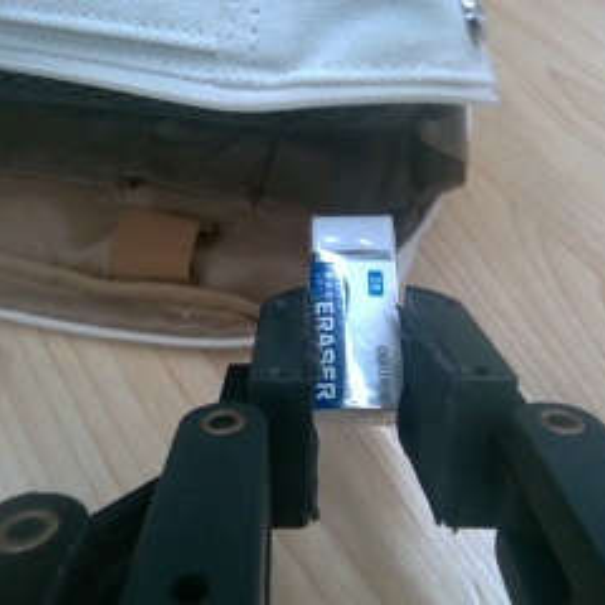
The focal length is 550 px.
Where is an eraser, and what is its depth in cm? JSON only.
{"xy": [356, 323], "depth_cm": 9.3}
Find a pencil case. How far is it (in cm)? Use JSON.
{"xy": [89, 253], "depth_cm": 17.1}
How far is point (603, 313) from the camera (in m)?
0.154
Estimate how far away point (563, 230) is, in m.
0.168
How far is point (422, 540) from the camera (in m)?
0.130
